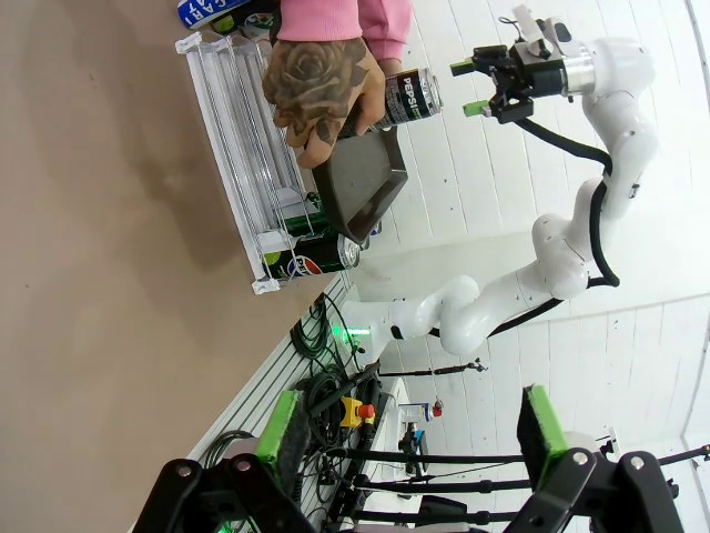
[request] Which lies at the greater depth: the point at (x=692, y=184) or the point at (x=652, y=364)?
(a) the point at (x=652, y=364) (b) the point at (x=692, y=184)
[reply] a
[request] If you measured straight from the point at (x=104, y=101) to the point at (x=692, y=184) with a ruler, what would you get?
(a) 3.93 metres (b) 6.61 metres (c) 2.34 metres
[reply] c
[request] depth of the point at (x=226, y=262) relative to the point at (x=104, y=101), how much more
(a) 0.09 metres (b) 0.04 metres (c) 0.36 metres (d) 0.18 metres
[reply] d
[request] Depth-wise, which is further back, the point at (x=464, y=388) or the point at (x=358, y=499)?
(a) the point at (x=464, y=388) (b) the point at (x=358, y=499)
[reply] a
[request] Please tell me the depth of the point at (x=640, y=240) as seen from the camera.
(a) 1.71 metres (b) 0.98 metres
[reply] a
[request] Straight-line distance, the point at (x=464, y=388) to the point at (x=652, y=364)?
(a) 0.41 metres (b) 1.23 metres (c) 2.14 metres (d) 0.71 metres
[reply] b
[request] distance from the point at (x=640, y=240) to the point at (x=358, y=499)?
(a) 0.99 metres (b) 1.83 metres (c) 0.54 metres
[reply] b
